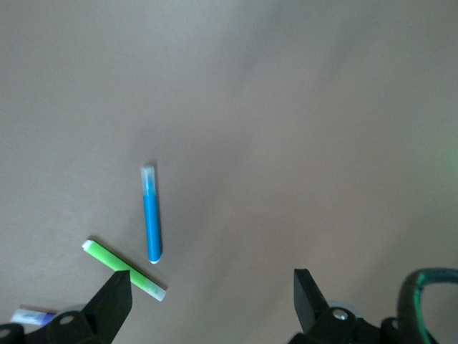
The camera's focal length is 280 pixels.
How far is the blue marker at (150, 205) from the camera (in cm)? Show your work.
Real span ≈ 13.0 cm
Edge pixels: (147, 165), (155, 263)
Span in pixels = √((155 - 147)² + (263 - 165)²) = 98 px
Distance from the camera = focal length × real span / span in pixels = 280 × 13.0 / 98 = 37.1 cm
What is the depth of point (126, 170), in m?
0.331
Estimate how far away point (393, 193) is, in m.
0.407
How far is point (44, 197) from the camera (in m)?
0.326
